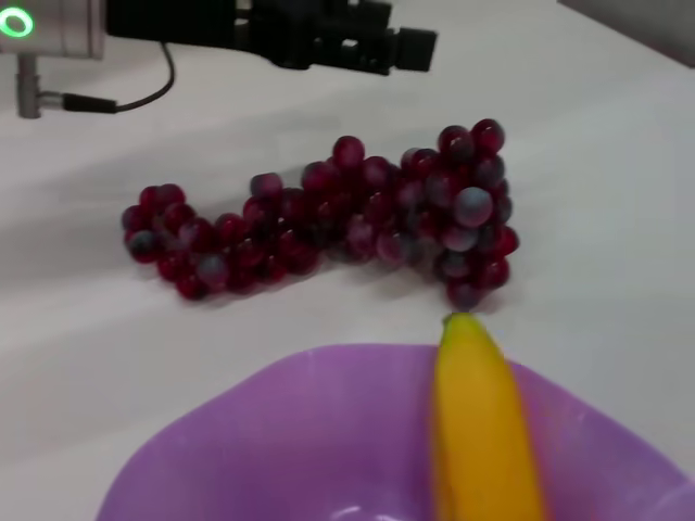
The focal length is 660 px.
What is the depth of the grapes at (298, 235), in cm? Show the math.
Actual size ≈ 21.4 cm
Edge pixels: (131, 256), (511, 209)
Size in the image = √((511 − 131)² + (256 − 209)²) = 383 px
Depth = focal length × actual size / size in the image = 660 × 21.4 / 383 = 36.9 cm
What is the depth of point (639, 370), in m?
0.330
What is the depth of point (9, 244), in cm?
40.3
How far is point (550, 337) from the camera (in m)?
0.347
